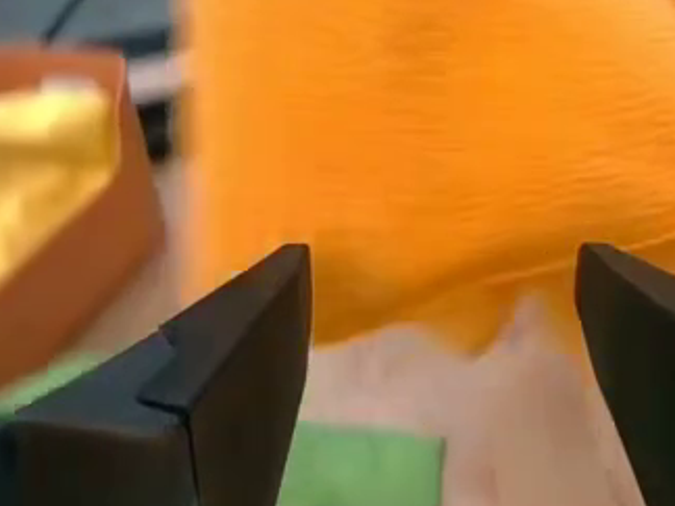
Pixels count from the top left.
Depth aside, aligning with the orange towel at 471,109 needs a move of 1 cm to the right and 2 cm up.
The forward distance from the fingertips along the tool axis to the orange towel at 471,109 is 3 cm.
